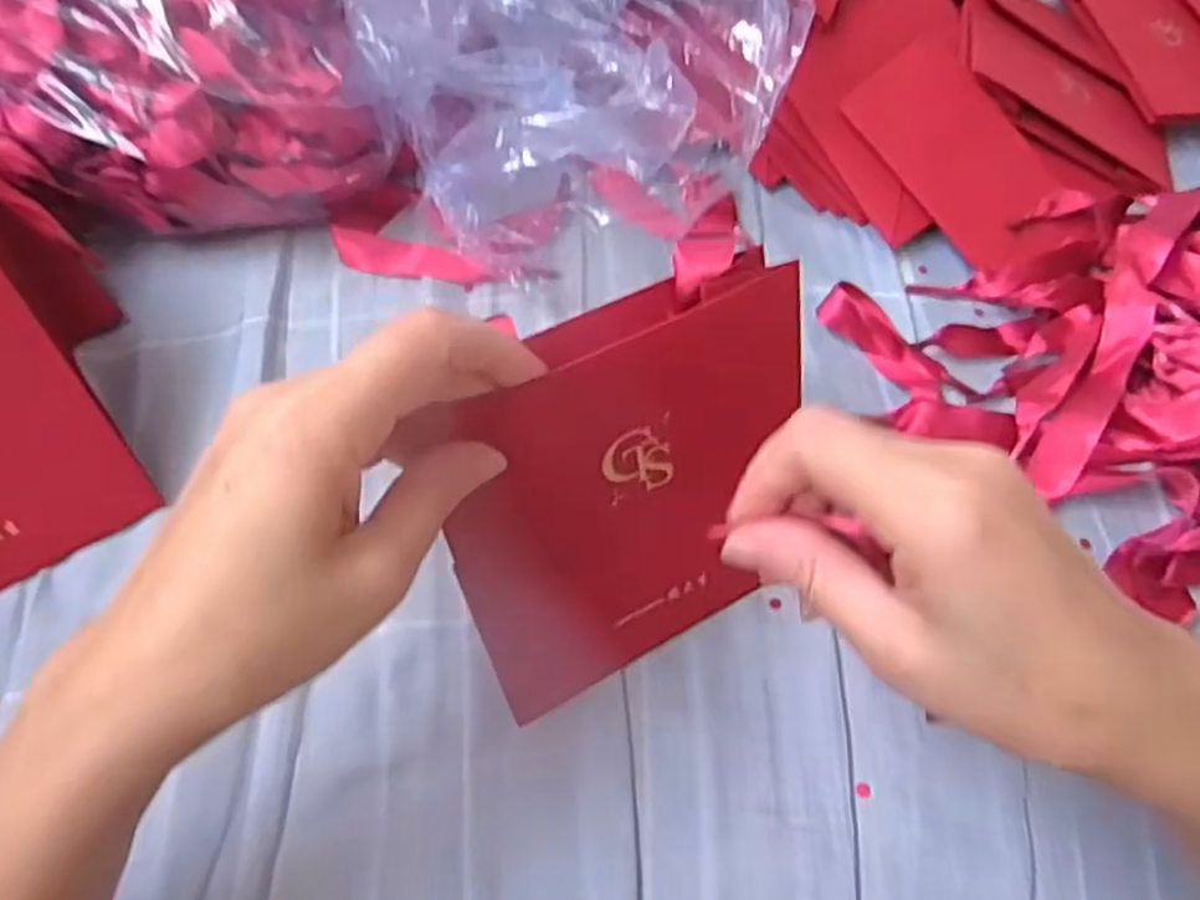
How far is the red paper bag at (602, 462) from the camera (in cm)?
29.3
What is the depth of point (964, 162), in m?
0.43
